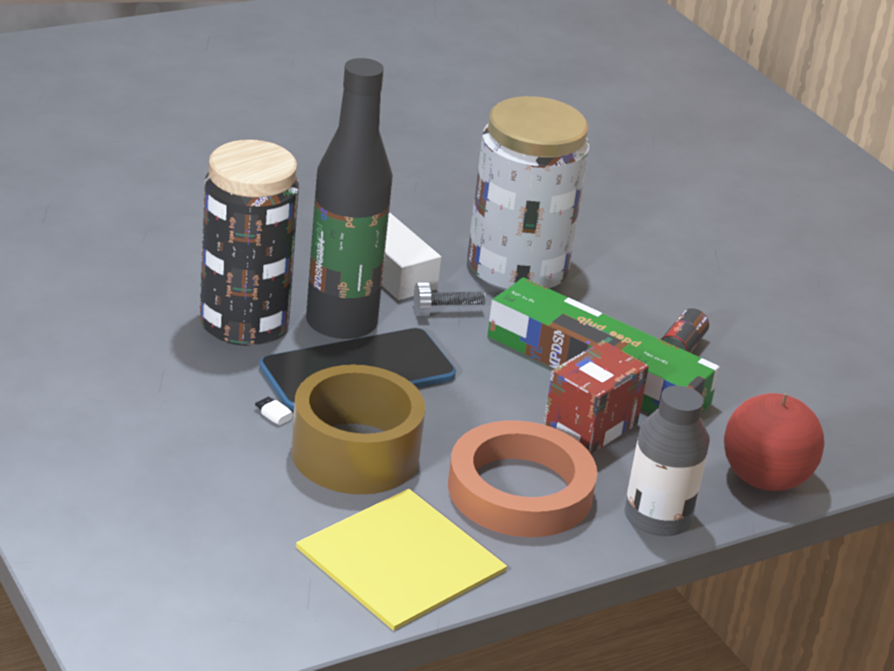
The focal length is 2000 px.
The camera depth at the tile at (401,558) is 1.40 metres.
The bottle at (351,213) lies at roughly 1.56 metres from the camera.
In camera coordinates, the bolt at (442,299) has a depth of 1.66 metres.
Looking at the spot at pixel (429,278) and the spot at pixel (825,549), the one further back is the spot at pixel (825,549).
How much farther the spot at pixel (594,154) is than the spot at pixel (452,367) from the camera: 0.34 metres.
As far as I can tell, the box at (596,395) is 1.50 metres from the camera.
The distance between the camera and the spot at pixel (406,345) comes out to 1.61 metres.
